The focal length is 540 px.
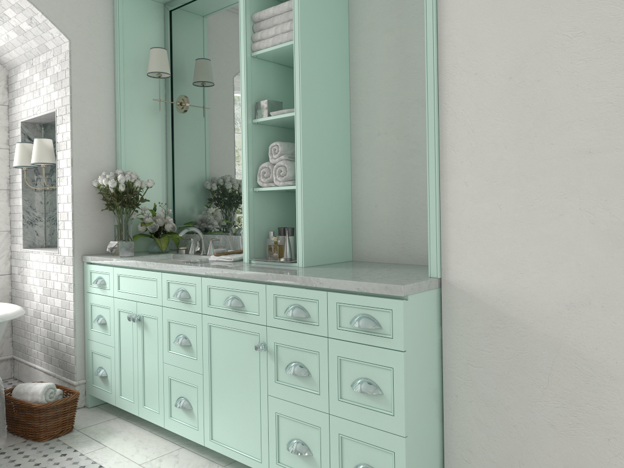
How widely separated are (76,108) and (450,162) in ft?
9.66

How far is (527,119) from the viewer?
2.16 metres

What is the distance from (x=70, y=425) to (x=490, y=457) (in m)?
2.73

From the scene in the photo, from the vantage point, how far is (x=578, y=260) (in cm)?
204

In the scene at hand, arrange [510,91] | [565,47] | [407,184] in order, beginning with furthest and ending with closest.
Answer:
[407,184]
[510,91]
[565,47]

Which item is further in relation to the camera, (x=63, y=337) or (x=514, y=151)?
(x=63, y=337)

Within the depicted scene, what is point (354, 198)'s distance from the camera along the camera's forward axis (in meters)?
3.26

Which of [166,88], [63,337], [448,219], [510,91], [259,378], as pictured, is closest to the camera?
[510,91]

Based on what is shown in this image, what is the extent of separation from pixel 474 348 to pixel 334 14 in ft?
6.64

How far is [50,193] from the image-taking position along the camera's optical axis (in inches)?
184

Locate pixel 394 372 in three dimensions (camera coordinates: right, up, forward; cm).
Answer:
(34, -67, 224)

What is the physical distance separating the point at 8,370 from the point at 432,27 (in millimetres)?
4585

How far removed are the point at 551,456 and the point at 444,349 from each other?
57 cm

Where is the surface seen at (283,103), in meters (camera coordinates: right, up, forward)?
(-0.18, 0.70, 3.49)

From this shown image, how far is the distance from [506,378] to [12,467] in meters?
2.79

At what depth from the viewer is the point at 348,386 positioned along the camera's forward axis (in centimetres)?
241

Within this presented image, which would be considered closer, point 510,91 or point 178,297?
point 510,91

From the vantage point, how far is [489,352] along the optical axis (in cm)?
228

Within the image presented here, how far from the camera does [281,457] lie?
2.69 metres

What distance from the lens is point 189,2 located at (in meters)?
4.33

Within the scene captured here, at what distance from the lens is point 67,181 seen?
405 centimetres

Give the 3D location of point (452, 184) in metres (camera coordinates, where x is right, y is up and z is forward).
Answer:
(0.62, 0.12, 2.38)
